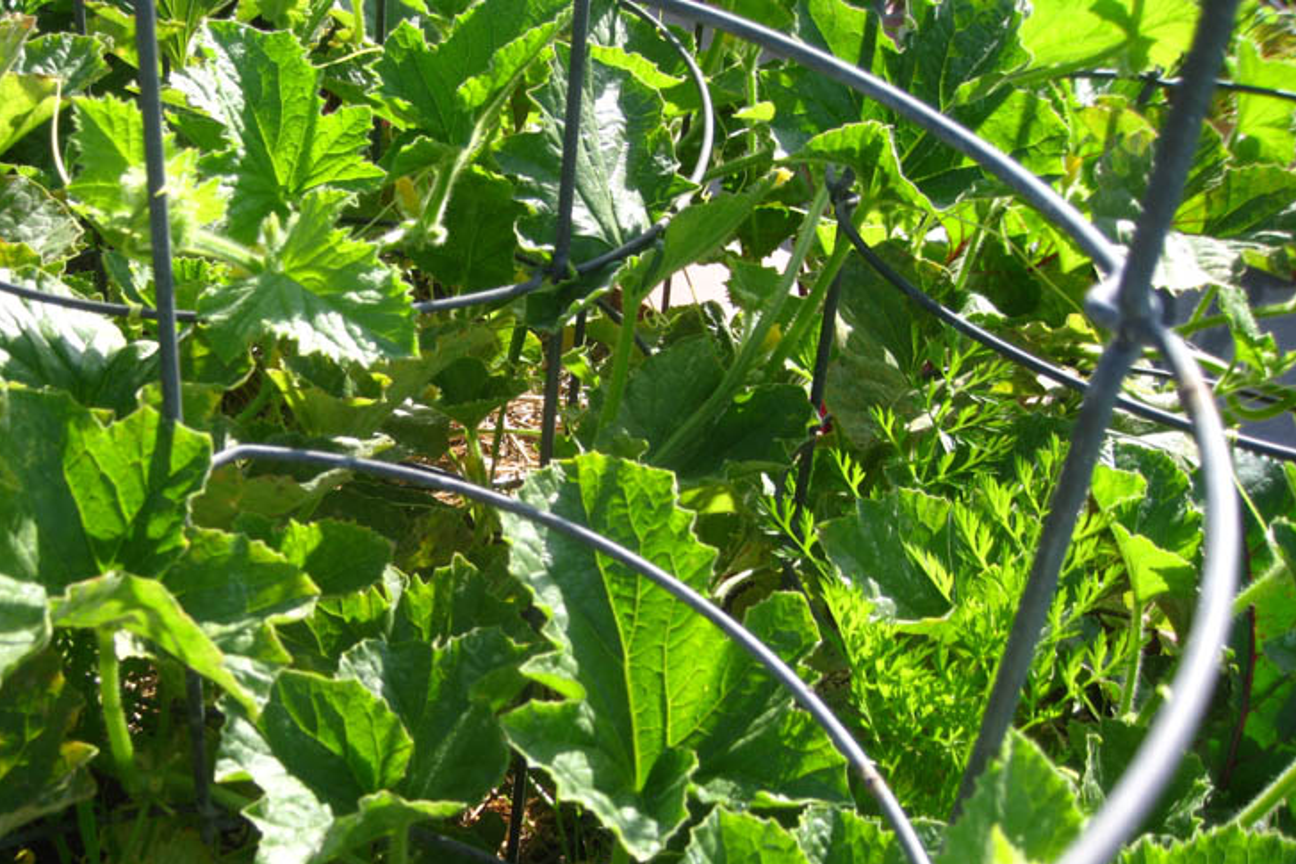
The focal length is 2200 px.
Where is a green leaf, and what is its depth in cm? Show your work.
Position in the image: (646, 661)
Opposite edges: (560, 465), (681, 822)
Size in the image = sqrt((681 - 560)^2 + (822 - 465)^2) = 377 px
Physical size: about 13.8 cm
Depth = focal length * physical size / size in the image = 2200 * 13.8 / 377 = 80.5 cm
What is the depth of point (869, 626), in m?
0.88
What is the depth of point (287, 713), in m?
0.79
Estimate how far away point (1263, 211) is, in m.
1.01
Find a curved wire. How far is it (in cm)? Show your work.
Position in the image: (646, 572)
Opposite edges: (239, 444), (929, 861)
Size in the image = sqrt((929 - 239)^2 + (861 - 444)^2) = 806 px
Physical size: about 27.6 cm
Depth = focal length * physical size / size in the image = 2200 * 27.6 / 806 = 75.3 cm
